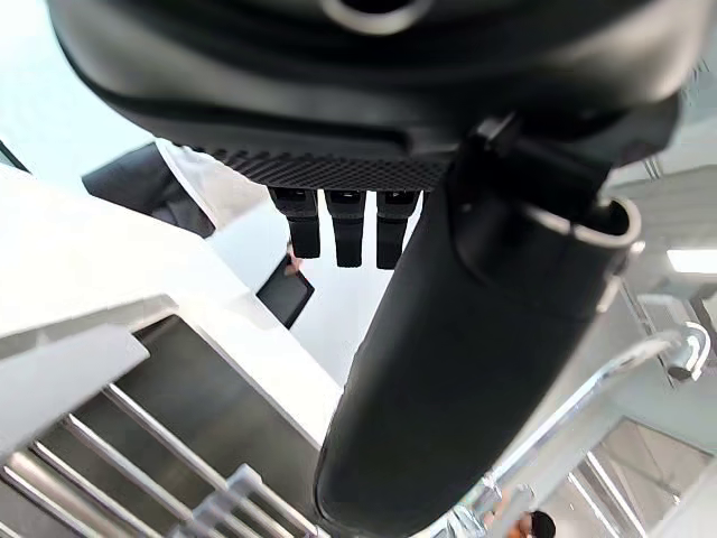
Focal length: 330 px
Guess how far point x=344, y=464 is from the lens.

Point x=344, y=464 sits about 0.083 m away.

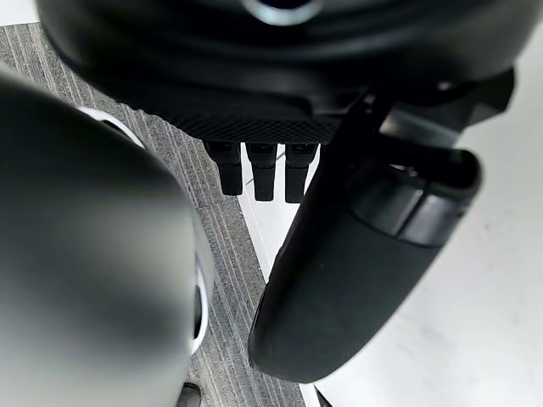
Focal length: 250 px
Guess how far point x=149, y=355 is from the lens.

Point x=149, y=355 sits about 0.067 m away.

